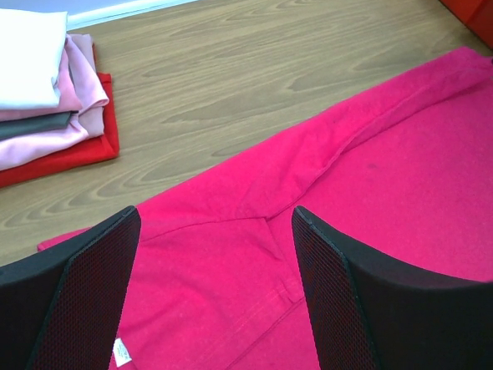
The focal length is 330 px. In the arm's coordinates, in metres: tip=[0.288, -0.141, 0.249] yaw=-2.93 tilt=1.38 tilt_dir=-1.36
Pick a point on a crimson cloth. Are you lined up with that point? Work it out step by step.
Crimson cloth: pixel (391, 165)
Going straight down, the gripper lands at: (223, 293)
Gap right in the picture ≈ 0.216 m
Gap up in the picture ≈ 0.153 m
Picture right, in the arm's axes = (cos(yaw), sin(yaw)) = (cos(-2.93), sin(-2.93)) = (-0.978, -0.210)
Picture up, in the arm's axes = (-sin(yaw), cos(yaw)) = (0.210, -0.978)
Move = gap right · picture right + gap up · picture up = 0.216 · (-0.978, -0.210) + 0.153 · (0.210, -0.978) = (-0.179, -0.195) m
Target = tip + move = (0.288, -0.141) + (-0.179, -0.195) = (0.109, -0.336) m
Distance to move = √((-0.179)² + (-0.195)²) = 0.265 m
Lined up (within 0.02 m)? 0.265 ≥ 0.02, so no
